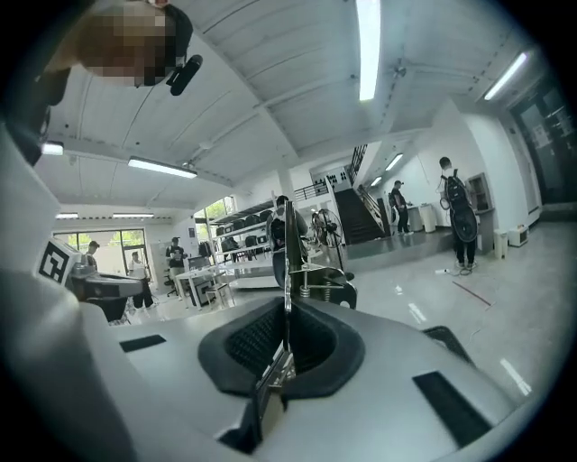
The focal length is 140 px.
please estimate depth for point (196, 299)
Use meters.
I'd estimate 2.241 m.
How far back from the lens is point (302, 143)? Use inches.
Looks like 100.6 in.
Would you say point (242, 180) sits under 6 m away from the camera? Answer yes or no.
yes
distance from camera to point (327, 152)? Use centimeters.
It's roughly 261.8 cm from the lens.
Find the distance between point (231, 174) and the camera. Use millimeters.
Point (231, 174) sits about 3165 mm away.
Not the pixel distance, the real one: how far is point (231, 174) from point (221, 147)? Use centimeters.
The distance is about 108.4 cm.
